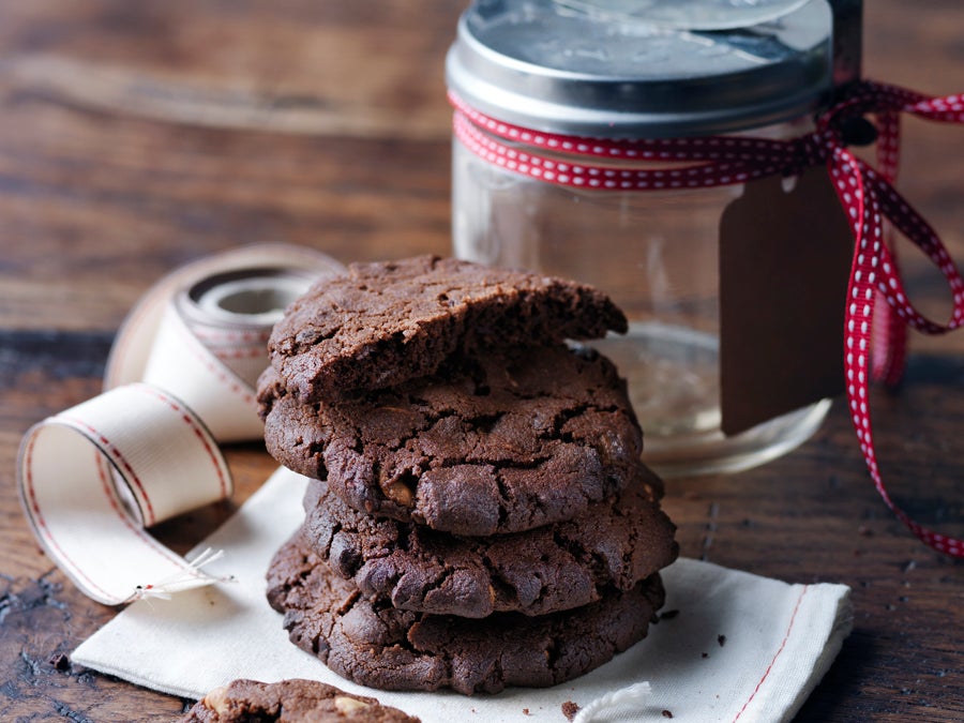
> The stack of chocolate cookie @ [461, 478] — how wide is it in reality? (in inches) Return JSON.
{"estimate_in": 3.1}
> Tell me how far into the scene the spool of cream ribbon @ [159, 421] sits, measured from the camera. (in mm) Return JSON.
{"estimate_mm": 440}
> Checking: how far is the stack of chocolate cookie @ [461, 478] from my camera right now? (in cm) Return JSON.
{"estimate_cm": 37.6}
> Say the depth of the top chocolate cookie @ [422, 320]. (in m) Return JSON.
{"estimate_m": 0.390}
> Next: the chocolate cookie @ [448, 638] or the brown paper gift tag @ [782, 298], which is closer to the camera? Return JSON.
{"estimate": "chocolate cookie"}
